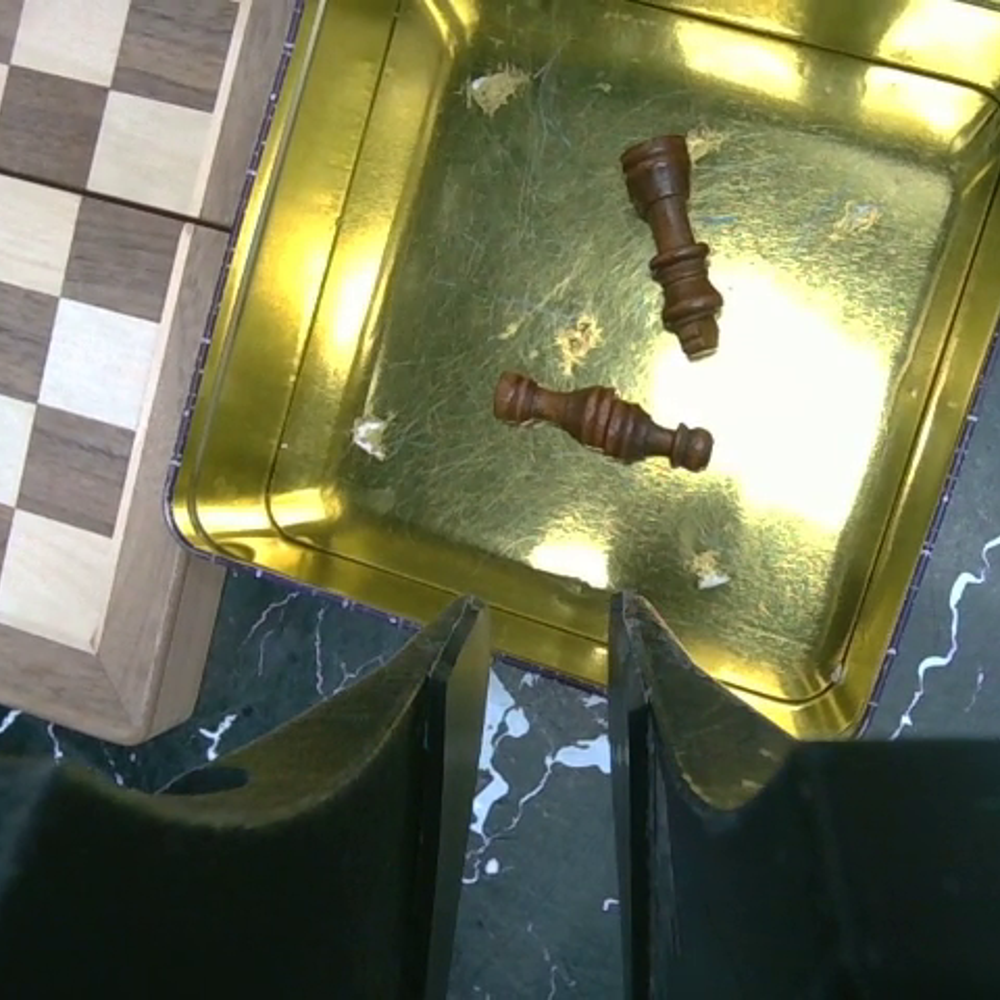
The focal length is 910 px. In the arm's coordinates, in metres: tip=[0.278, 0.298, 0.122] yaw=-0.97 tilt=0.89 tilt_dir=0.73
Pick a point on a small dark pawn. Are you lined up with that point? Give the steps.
Small dark pawn: pixel (603, 421)
Going straight down, the gripper lands at: (615, 574)
Error right in the image ~ -0.001 m
Error up in the image ~ 0.041 m
Image right, in the arm's axes = (cos(yaw), sin(yaw)) = (cos(-0.97), sin(-0.97)) = (0.565, -0.825)
Image up, in the arm's axes = (-sin(yaw), cos(yaw)) = (0.825, 0.565)
Move = error right * image right + error up * image up = -0.001 * (0.565, -0.825) + 0.041 * (0.825, 0.565) = (0.033, 0.024) m
Goal = tip + move = (0.278, 0.298) + (0.033, 0.024) = (0.311, 0.322) m
Distance to move = sqrt(0.033**2 + 0.024**2) = 0.041 m
Lined up (within 0.02 m)? 0.041 >= 0.02, so no
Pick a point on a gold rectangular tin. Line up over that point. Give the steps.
Gold rectangular tin: pixel (442, 251)
Going straight down, the gripper lands at: (615, 574)
Error right in the image ~ -0.047 m
Error up in the image ~ 0.090 m
Image right, in the arm's axes = (cos(yaw), sin(yaw)) = (cos(-0.97), sin(-0.97)) = (0.565, -0.825)
Image up, in the arm's axes = (-sin(yaw), cos(yaw)) = (0.825, 0.565)
Move = error right * image right + error up * image up = -0.047 * (0.565, -0.825) + 0.090 * (0.825, 0.565) = (0.048, 0.090) m
Goal = tip + move = (0.278, 0.298) + (0.048, 0.090) = (0.326, 0.388) m
Distance to move = sqrt(0.048**2 + 0.090**2) = 0.102 m
Already lined up (within 0.02 m)? 0.102 >= 0.02, so no
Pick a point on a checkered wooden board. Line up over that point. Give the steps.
Checkered wooden board: pixel (63, 92)
Going straight down, the gripper lands at: (615, 574)
Error right in the image ~ -0.146 m
Error up in the image ~ 0.133 m
Image right, in the arm's axes = (cos(yaw), sin(yaw)) = (cos(-0.97), sin(-0.97)) = (0.565, -0.825)
Image up, in the arm's axes = (-sin(yaw), cos(yaw)) = (0.825, 0.565)
Move = error right * image right + error up * image up = -0.146 * (0.565, -0.825) + 0.133 * (0.825, 0.565) = (0.027, 0.196) m
Goal = tip + move = (0.278, 0.298) + (0.027, 0.196) = (0.305, 0.494) m
Distance to move = sqrt(0.027**2 + 0.196**2) = 0.198 m
Already lined up (within 0.02 m)? 0.198 >= 0.02, so no
